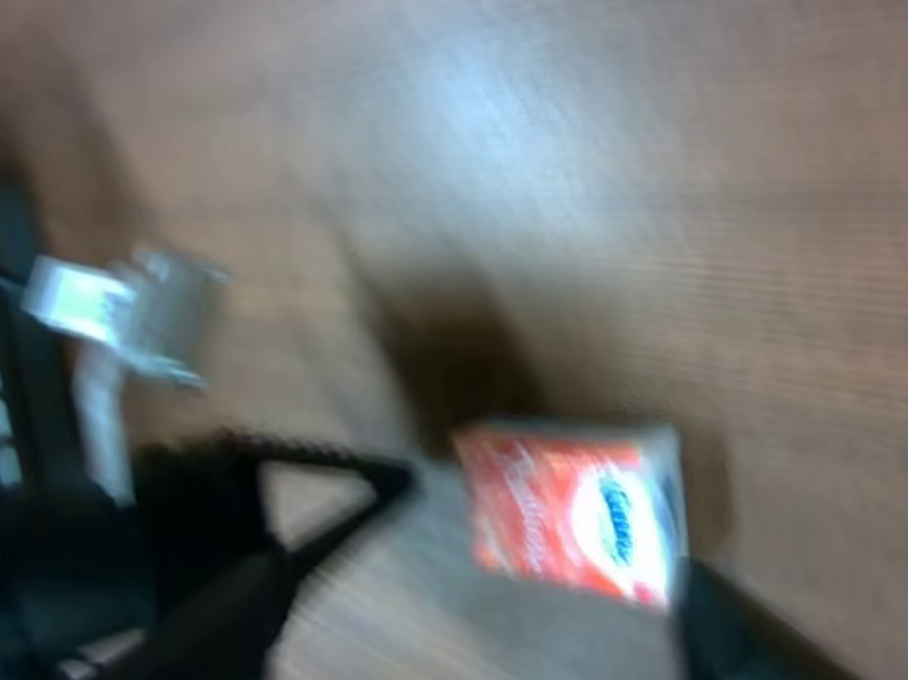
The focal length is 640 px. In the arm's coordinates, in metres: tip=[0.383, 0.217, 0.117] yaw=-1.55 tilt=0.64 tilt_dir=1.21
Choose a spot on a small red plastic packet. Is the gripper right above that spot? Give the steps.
Small red plastic packet: at (576, 500)
Going straight down, the gripper lands at: (713, 397)
Gap right in the picture ≈ -0.032 m
Gap up in the picture ≈ -0.031 m
Picture right, in the arm's axes = (cos(yaw), sin(yaw)) = (cos(-1.55), sin(-1.55)) = (0.021, -1.000)
Picture up, in the arm's axes = (-sin(yaw), cos(yaw)) = (1.000, 0.021)
Move = gap right × picture right + gap up × picture up = -0.032 × (0.021, -1.000) + (-0.031) × (1.000, 0.021) = (-0.032, 0.031) m
Goal = tip + move = (0.383, 0.217) + (-0.032, 0.031) = (0.351, 0.248) m
Distance to move = √((-0.032)² + 0.031²) = 0.045 m
Lined up (within 0.02 m)? 0.045 ≥ 0.02, so no
